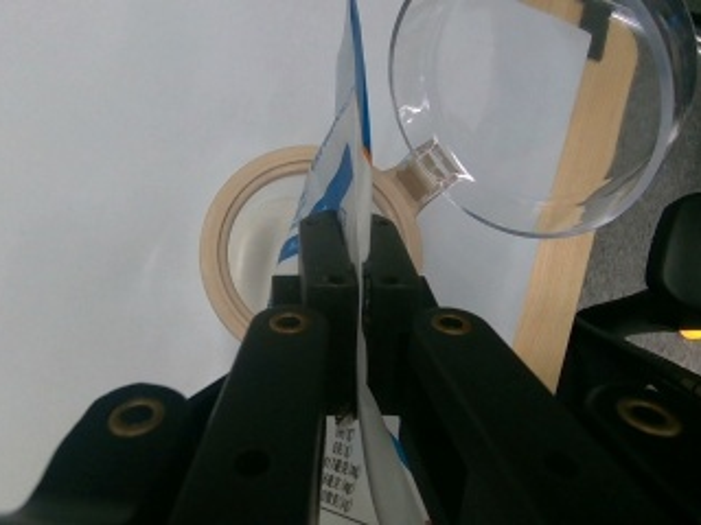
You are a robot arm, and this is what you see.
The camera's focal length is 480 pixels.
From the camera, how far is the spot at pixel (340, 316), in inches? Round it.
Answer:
3
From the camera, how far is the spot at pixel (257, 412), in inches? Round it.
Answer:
2
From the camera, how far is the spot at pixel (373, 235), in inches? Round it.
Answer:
4
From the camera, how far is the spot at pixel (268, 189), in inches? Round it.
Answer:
7
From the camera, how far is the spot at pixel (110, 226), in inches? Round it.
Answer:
10
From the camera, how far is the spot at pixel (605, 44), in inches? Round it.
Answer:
13
